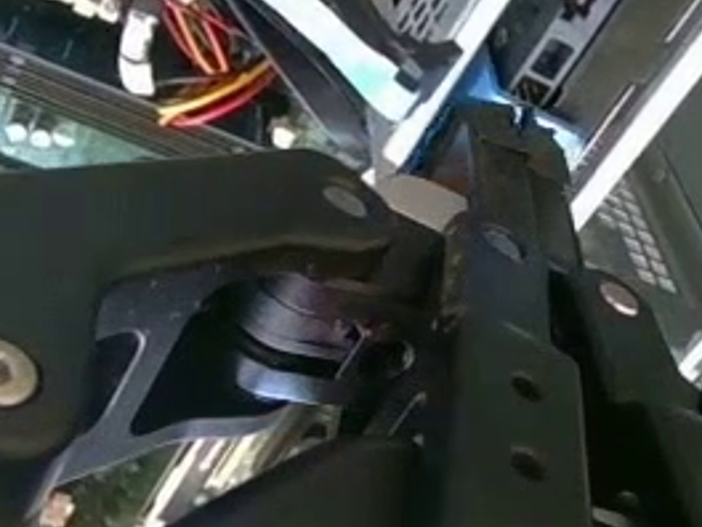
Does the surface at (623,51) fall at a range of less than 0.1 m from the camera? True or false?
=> false
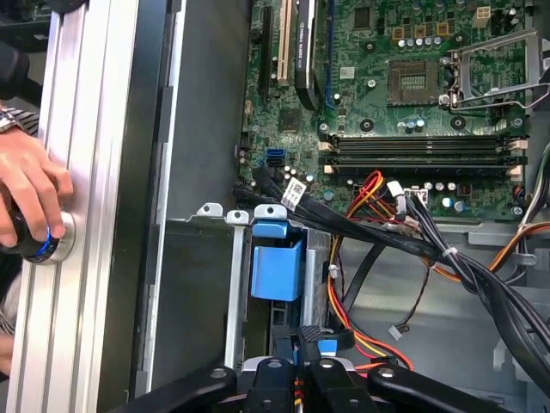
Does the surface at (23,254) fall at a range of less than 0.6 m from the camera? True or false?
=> true
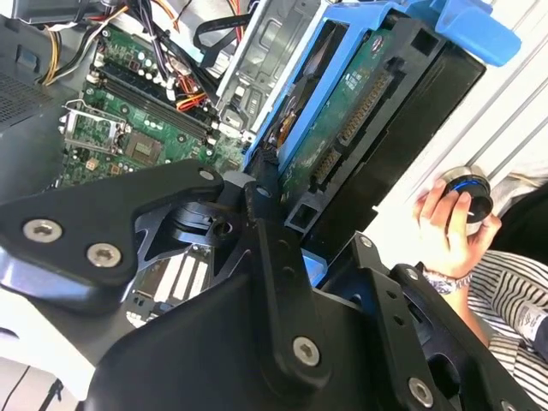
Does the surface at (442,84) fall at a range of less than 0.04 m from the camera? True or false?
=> false
